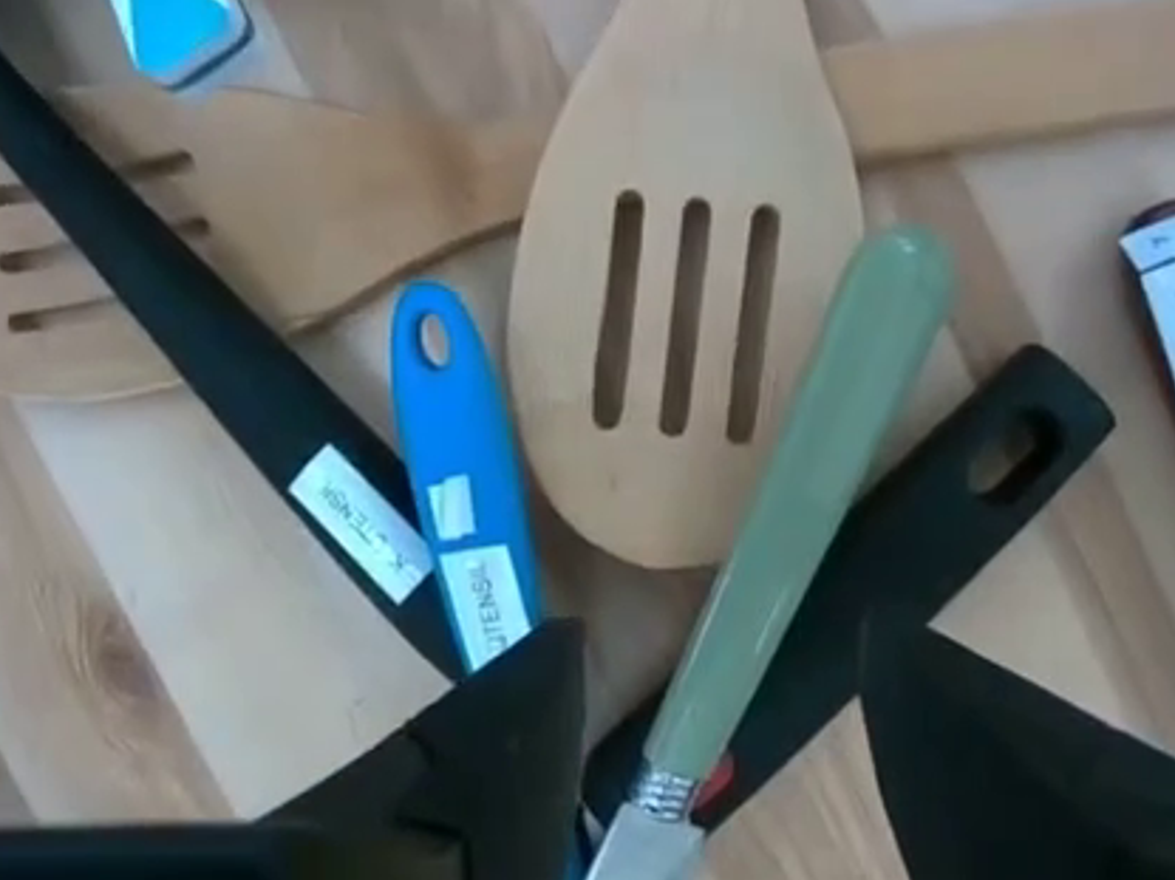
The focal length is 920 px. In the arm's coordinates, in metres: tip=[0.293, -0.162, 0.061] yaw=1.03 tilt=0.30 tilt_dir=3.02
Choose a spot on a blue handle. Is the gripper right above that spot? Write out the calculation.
Blue handle: pixel (457, 522)
Going straight down, the gripper lands at: (744, 593)
Error right in the image ≈ -0.047 m
Error up in the image ≈ 0.013 m
Image right, in the arm's axes = (cos(yaw), sin(yaw)) = (cos(1.03), sin(1.03)) = (0.515, 0.857)
Image up, in the arm's axes = (-sin(yaw), cos(yaw)) = (-0.857, 0.515)
Move = error right × image right + error up × image up = -0.047 × (0.515, 0.857) + 0.013 × (-0.857, 0.515) = (-0.035, -0.034) m
New position = tip + move = (0.293, -0.162) + (-0.035, -0.034) = (0.258, -0.196) m
Length of the move = √((-0.035)² + (-0.034)²) = 0.049 m
Lined up (within 0.02 m)? 0.049 ≥ 0.02, so no
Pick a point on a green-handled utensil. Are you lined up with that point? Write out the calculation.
Green-handled utensil: pixel (794, 505)
Going straight down, the gripper lands at: (744, 593)
Error right in the image ≈ 0.008 m
Error up in the image ≈ 0.015 m
Image right, in the arm's axes = (cos(yaw), sin(yaw)) = (cos(1.03), sin(1.03)) = (0.515, 0.857)
Image up, in the arm's axes = (-sin(yaw), cos(yaw)) = (-0.857, 0.515)
Move = error right × image right + error up × image up = 0.008 × (0.515, 0.857) + 0.015 × (-0.857, 0.515) = (-0.009, 0.015) m
New position = tip + move = (0.293, -0.162) + (-0.009, 0.015) = (0.284, -0.147) m
Length of the move = √((-0.009)² + 0.015²) = 0.017 m
Lined up (within 0.02 m)? 0.017 < 0.02, so yes
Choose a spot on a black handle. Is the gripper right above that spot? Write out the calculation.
Black handle: pixel (927, 533)
Going straight down, the gripper lands at: (744, 593)
Error right in the image ≈ 0.032 m
Error up in the image ≈ 0.010 m
Image right, in the arm's axes = (cos(yaw), sin(yaw)) = (cos(1.03), sin(1.03)) = (0.515, 0.857)
Image up, in the arm's axes = (-sin(yaw), cos(yaw)) = (-0.857, 0.515)
Move = error right × image right + error up × image up = 0.032 × (0.515, 0.857) + 0.010 × (-0.857, 0.515) = (0.008, 0.033) m
New position = tip + move = (0.293, -0.162) + (0.008, 0.033) = (0.301, -0.129) m
Length of the move = √(0.008² + 0.033²) = 0.034 m
Lined up (within 0.02 m)? 0.034 ≥ 0.02, so no
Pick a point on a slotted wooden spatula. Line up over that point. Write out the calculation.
Slotted wooden spatula: pixel (672, 295)
Going straight down, the gripper lands at: (744, 593)
Error right in the image ≈ -0.013 m
Error up in the image ≈ 0.051 m
Image right, in the arm's axes = (cos(yaw), sin(yaw)) = (cos(1.03), sin(1.03)) = (0.515, 0.857)
Image up, in the arm's axes = (-sin(yaw), cos(yaw)) = (-0.857, 0.515)
Move = error right × image right + error up × image up = -0.013 × (0.515, 0.857) + 0.051 × (-0.857, 0.515) = (-0.050, 0.015) m
New position = tip + move = (0.293, -0.162) + (-0.050, 0.015) = (0.243, -0.147) m
Length of the move = √((-0.050)² + 0.015²) = 0.052 m
Lined up already (within 0.02 m)? 0.052 ≥ 0.02, so no
